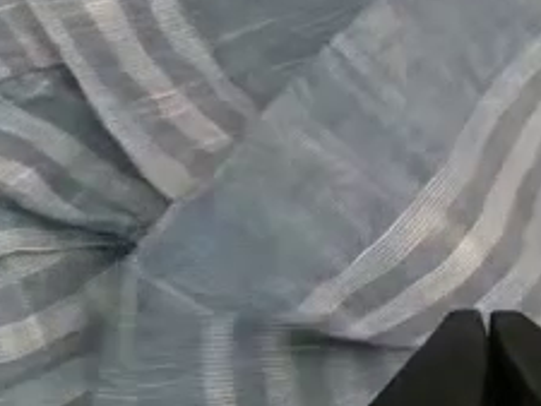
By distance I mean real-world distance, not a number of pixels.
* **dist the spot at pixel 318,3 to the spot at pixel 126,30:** 5.9 centimeters
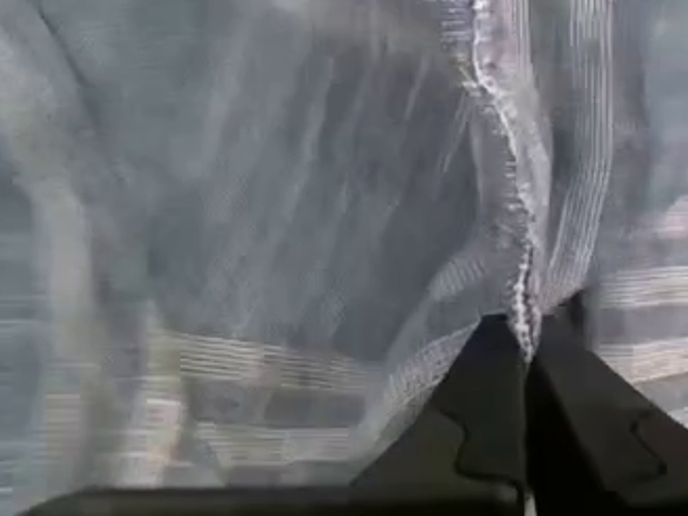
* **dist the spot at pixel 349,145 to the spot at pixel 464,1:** 3.7 centimeters
